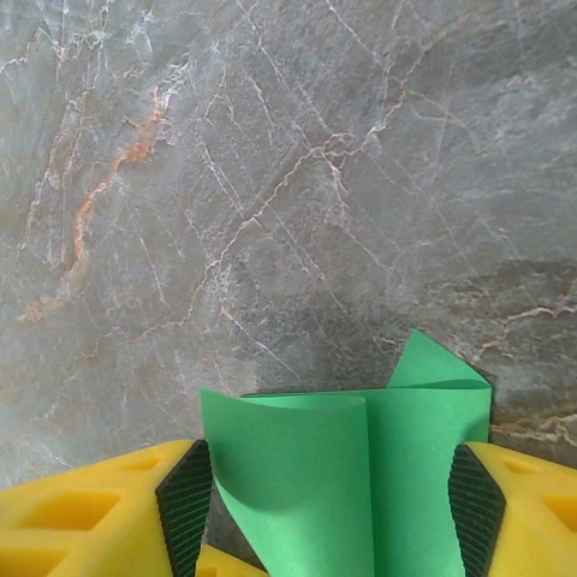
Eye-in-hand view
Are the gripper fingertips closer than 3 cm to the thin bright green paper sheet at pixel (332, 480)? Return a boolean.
true
